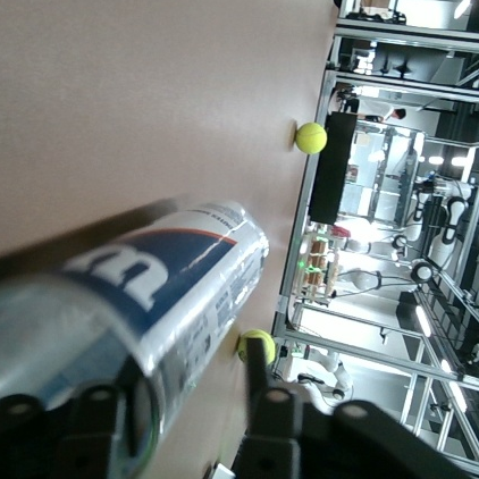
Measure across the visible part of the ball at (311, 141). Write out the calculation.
True size ≈ 6.6 cm
Endpoints: (311, 123), (311, 153)
Size in pixels = 153 − 123 = 30 px
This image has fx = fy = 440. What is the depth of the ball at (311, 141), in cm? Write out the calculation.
Depth = focal length × true size ÷ size in pixels = 440 × 6.6 ÷ 30 = 96.8 cm
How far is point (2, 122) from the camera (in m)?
0.145
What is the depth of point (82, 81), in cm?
18.2
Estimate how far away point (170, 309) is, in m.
0.161
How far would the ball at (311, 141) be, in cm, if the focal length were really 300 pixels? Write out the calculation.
Depth = focal length × true size ÷ size in pixels = 300 × 6.6 ÷ 30 = 66.0 cm
